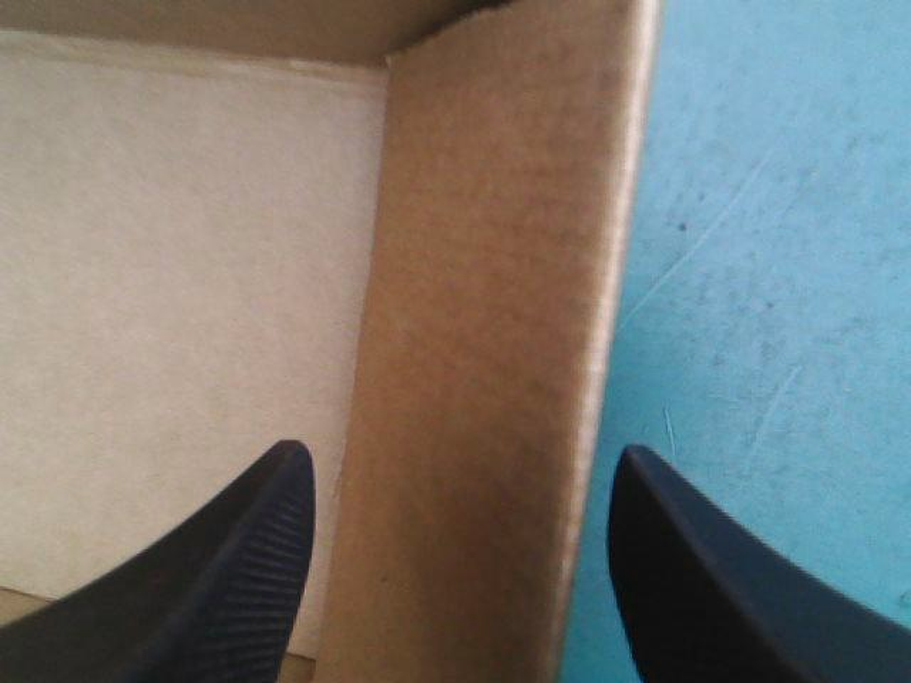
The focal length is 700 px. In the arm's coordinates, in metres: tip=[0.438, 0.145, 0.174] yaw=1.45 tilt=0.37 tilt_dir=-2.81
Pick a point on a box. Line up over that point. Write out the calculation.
Box: at (356, 256)
Where the gripper would land: (502, 412)
Error right in the image: about -0.045 m
Error up in the image: about 0.044 m
Image right, in the arm's axes = (cos(yaw), sin(yaw)) = (cos(1.45), sin(1.45)) = (0.121, 0.993)
Image up, in the arm's axes = (-sin(yaw), cos(yaw)) = (-0.993, 0.121)
Move = error right * image right + error up * image up = -0.045 * (0.121, 0.993) + 0.044 * (-0.993, 0.121) = (-0.049, -0.039) m
Target = tip + move = (0.438, 0.145) + (-0.049, -0.039) = (0.389, 0.106) m
Length of the move = sqrt((-0.049)^2 + (-0.039)^2) = 0.063 m
Lined up already (within 0.02 m)? 0.063 >= 0.02, so no
